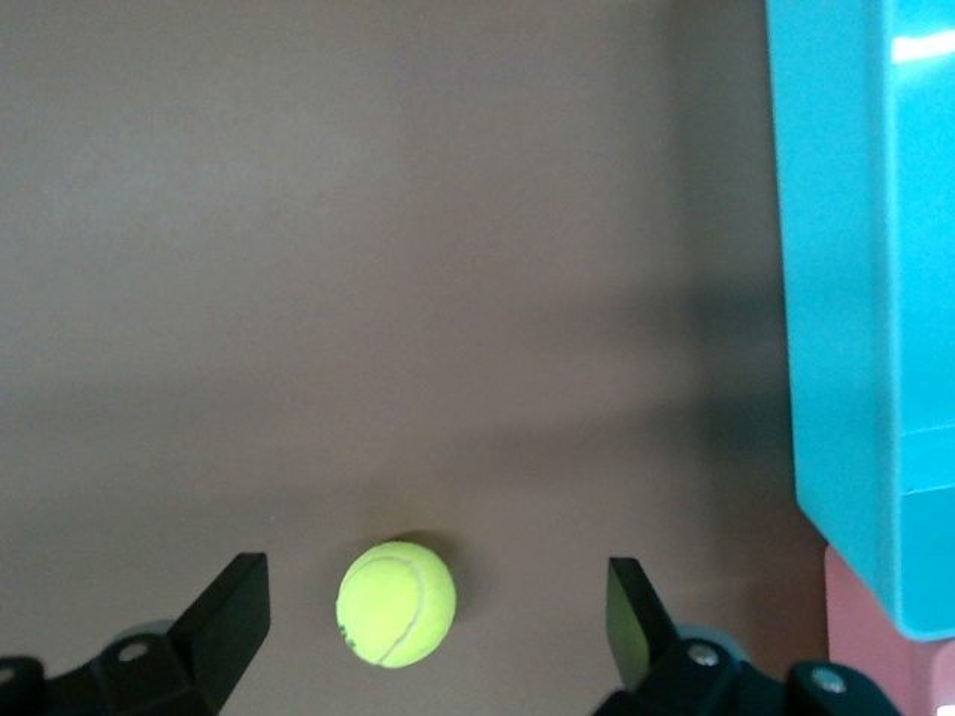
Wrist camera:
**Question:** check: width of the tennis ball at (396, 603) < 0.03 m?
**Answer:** No.

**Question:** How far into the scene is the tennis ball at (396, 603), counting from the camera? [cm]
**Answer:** 29.6 cm.

